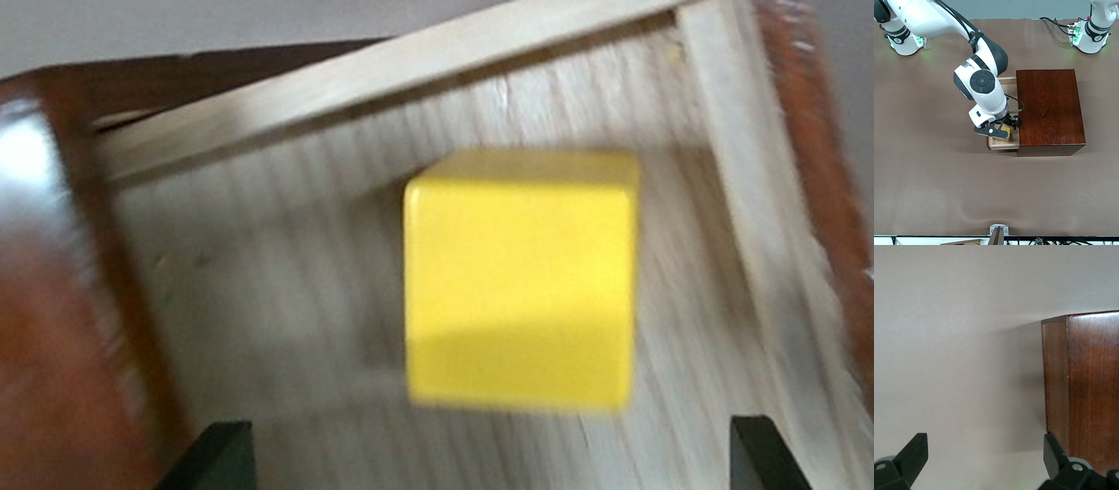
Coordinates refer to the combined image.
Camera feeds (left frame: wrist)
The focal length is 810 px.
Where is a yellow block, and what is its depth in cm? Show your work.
Pixel: (517, 279)
Endpoints: (403, 281), (637, 281)
Apparent size = 637 - 403 = 234 px
Physical size ≈ 4.4 cm
Depth = focal length × physical size / apparent size = 810 × 4.4 / 234 = 15.2 cm
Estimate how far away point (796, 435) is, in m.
0.157
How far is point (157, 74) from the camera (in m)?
0.166
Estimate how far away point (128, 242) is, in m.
0.148
